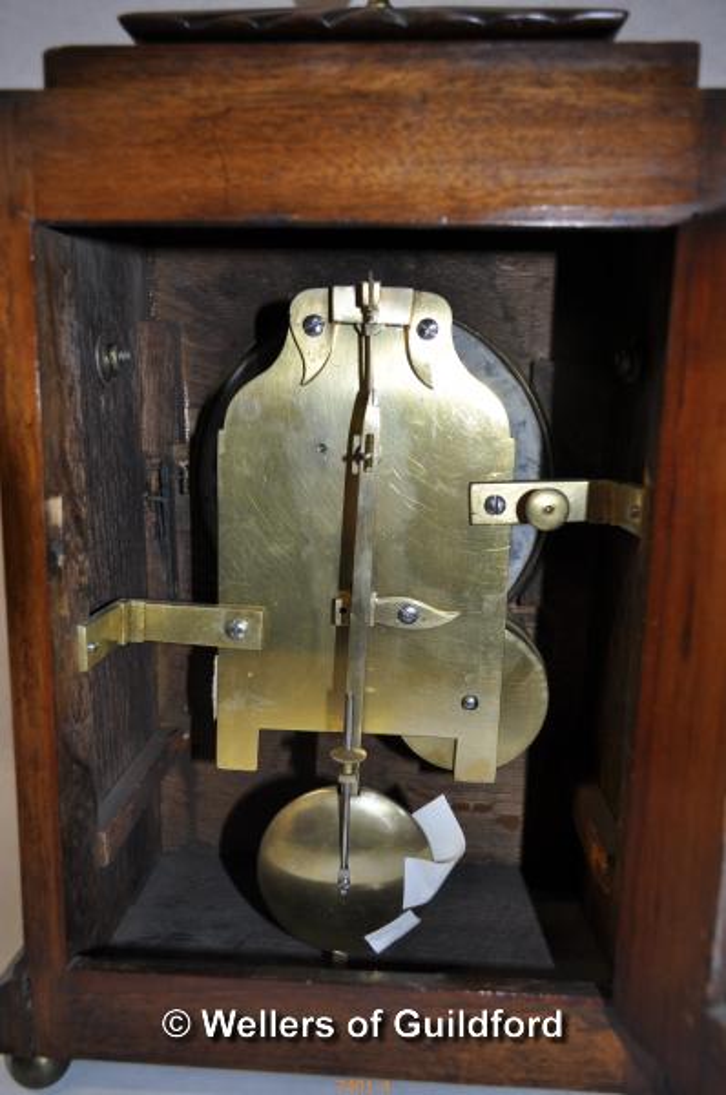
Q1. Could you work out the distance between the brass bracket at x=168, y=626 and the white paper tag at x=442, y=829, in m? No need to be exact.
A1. Looks like 0.13 m.

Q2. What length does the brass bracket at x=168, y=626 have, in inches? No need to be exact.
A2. 3 in end to end.

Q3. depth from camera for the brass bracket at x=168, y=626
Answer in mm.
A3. Somewhere near 524 mm.

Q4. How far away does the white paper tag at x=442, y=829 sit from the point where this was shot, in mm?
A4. It's roughly 545 mm from the lens.

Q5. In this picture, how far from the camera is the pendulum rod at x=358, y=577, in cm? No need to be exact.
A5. Estimated at 51 cm.

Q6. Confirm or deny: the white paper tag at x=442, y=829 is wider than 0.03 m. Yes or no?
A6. no

